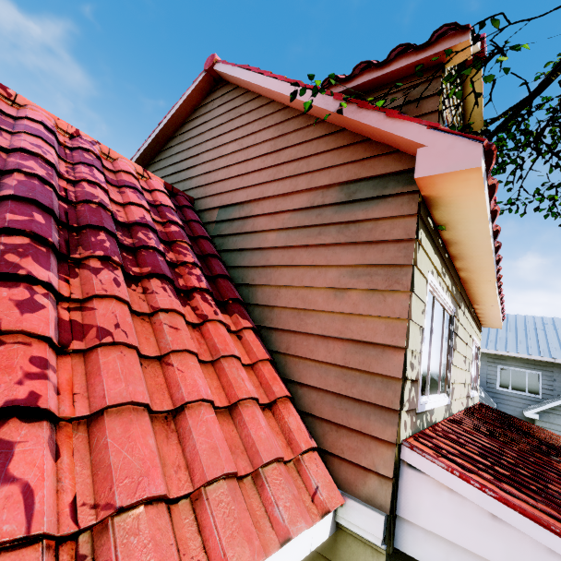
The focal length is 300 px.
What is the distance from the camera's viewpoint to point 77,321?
1.90 m

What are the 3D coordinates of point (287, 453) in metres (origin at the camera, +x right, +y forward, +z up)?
(0.06, 2.40, -1.39)

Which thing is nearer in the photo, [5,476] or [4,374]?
[5,476]

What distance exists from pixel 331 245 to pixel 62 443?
2.69 metres

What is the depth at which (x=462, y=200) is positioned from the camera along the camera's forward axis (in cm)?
278

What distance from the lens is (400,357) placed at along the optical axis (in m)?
2.52

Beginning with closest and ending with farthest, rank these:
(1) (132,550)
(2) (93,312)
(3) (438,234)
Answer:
1. (1) (132,550)
2. (2) (93,312)
3. (3) (438,234)

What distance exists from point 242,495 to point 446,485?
1.47 metres

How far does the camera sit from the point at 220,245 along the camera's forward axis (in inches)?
173

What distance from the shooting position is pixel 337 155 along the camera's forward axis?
11.6 feet

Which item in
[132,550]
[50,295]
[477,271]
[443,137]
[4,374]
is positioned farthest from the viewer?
[477,271]

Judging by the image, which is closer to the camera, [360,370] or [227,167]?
[360,370]

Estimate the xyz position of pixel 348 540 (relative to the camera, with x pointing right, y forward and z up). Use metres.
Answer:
(0.54, 2.39, -2.07)

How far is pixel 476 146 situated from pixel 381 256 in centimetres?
115

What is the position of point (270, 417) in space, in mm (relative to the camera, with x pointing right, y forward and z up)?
(-83, 2598, -1192)

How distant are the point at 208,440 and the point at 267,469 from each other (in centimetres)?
52

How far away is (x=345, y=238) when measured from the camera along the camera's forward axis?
315cm

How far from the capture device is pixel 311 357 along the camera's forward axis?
9.86 ft

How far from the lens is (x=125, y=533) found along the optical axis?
1.27 meters

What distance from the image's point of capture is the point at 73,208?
2708 mm

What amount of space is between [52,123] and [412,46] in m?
4.50

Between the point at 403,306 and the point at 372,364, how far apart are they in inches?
22.8

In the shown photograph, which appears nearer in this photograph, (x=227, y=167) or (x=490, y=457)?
(x=490, y=457)
